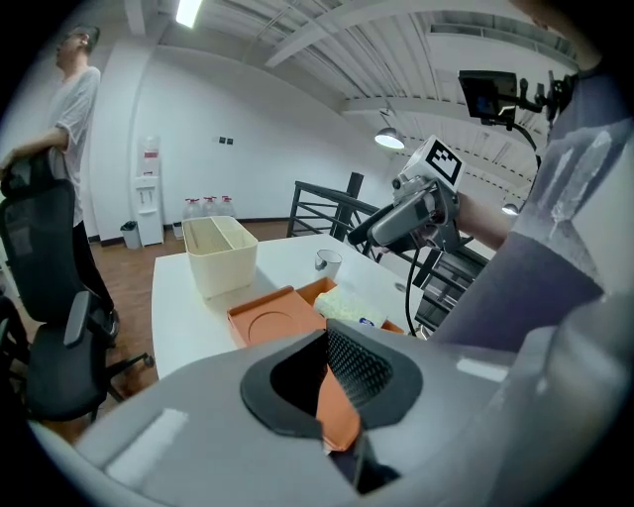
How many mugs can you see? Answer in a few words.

Just one mug.

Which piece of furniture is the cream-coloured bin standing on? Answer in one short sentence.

The cream-coloured bin is on the white table.

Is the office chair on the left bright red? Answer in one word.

No

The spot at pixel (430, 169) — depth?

6.0 inches

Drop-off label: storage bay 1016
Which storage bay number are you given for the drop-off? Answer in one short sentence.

The drop-off is at storage bay 1016.

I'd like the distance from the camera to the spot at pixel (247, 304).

9.3 inches

